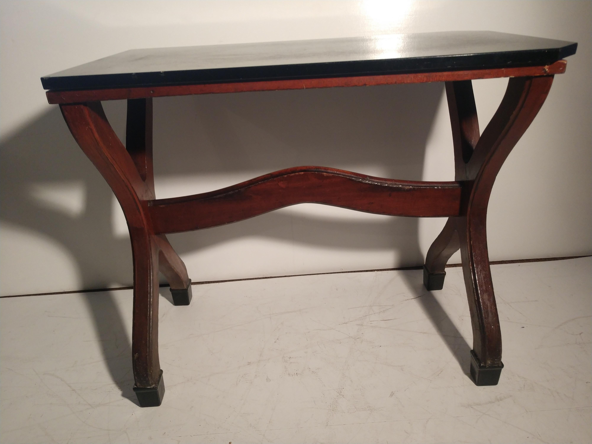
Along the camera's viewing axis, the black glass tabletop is 96.7 cm out.
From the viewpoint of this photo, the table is 114.7 cm away.
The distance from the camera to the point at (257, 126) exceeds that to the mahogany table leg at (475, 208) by 27.6 cm.
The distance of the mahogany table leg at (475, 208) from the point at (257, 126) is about 58.1 cm.
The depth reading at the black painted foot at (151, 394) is 116.8 cm.
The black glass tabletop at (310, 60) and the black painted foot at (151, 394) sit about 73.0 cm from each other.
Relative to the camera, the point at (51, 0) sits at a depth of 132.7 cm.
